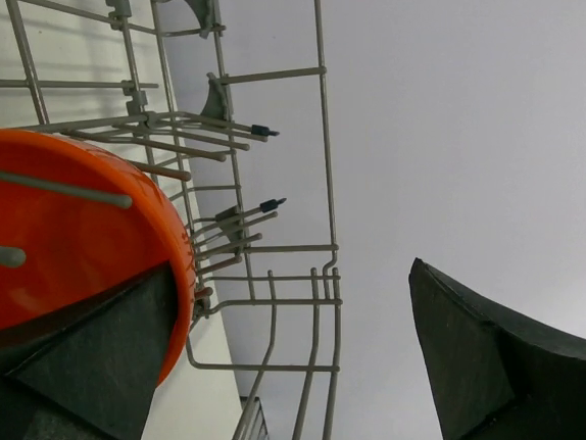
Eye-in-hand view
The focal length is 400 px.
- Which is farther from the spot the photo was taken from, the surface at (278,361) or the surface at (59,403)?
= surface at (278,361)
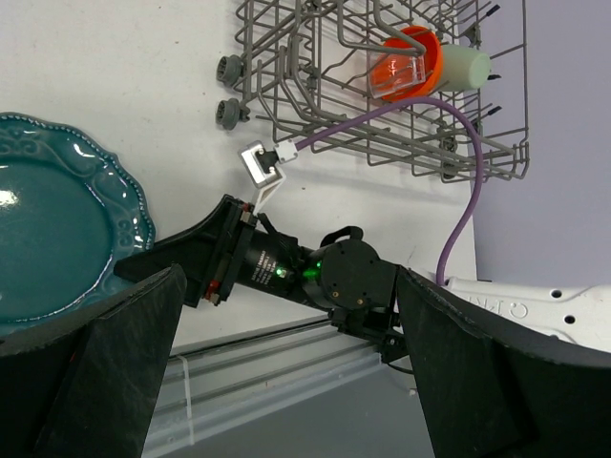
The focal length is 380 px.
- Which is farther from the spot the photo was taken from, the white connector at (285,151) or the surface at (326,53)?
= surface at (326,53)
